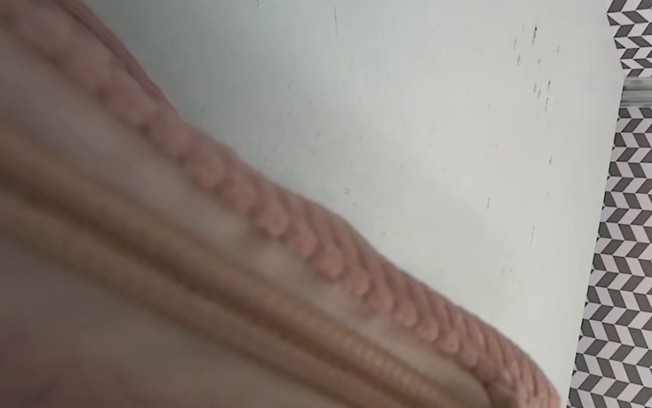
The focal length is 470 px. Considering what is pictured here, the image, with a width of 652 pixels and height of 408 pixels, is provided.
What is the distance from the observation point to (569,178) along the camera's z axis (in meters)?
0.559

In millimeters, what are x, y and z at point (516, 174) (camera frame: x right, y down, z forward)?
(191, -28, 448)

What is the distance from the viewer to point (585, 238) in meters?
0.628

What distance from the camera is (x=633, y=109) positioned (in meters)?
0.689

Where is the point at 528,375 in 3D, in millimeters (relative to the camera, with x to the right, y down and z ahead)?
(39, 31, 85)

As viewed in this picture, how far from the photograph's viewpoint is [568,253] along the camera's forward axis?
1.904ft

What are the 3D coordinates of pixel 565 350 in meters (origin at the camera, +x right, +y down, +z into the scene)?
(0.324, 0.190, 0.585)

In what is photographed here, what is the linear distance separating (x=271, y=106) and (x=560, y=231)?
455mm

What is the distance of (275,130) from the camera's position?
0.241 meters

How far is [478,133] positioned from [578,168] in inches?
11.51

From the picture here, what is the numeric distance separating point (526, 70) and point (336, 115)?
0.879ft

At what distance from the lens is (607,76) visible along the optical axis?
0.638 m

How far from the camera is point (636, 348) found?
63.4 centimetres

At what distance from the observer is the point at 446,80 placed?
1.141 feet

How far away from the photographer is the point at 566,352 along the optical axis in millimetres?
585

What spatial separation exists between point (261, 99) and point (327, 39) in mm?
53
